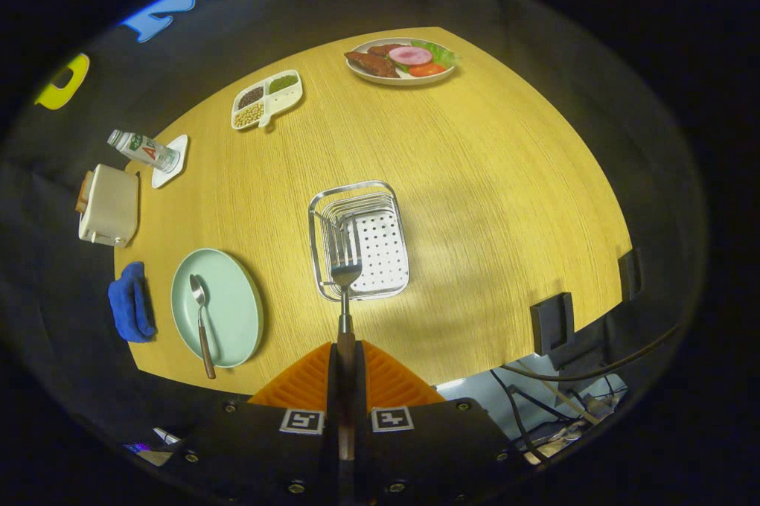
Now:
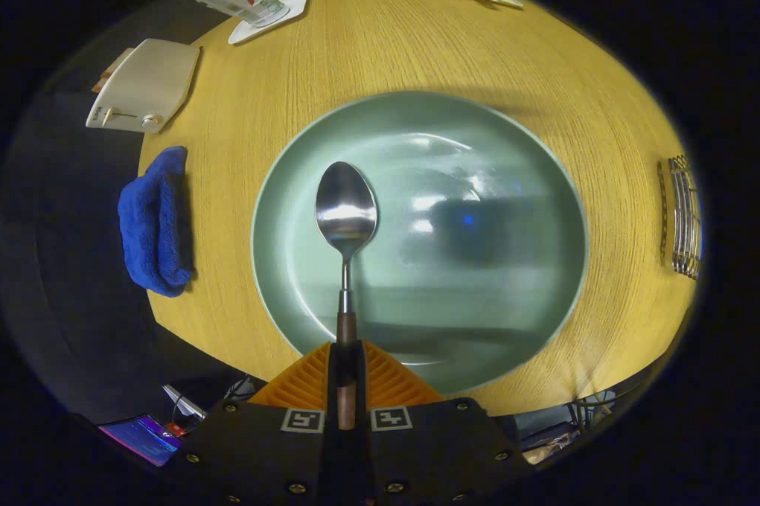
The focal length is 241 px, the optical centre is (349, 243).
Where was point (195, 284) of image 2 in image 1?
[157, 336]
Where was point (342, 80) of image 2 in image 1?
[194, 236]
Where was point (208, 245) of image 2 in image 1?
[160, 314]
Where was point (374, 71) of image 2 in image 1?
[203, 231]
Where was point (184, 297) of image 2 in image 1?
[152, 343]
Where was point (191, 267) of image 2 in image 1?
[154, 326]
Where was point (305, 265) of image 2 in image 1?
[190, 318]
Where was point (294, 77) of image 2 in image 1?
[179, 231]
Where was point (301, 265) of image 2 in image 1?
[189, 318]
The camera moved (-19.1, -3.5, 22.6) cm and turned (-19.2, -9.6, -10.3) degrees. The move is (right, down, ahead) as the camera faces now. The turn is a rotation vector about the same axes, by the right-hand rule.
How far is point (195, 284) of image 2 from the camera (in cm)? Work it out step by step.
Same point in image 1: (157, 336)
Lens distortion: too large to triangulate
Estimated depth ≈ 24.6 cm
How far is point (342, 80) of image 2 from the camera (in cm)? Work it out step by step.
Same point in image 1: (194, 236)
Lens distortion: too large to triangulate
Estimated depth ≈ 14.5 cm
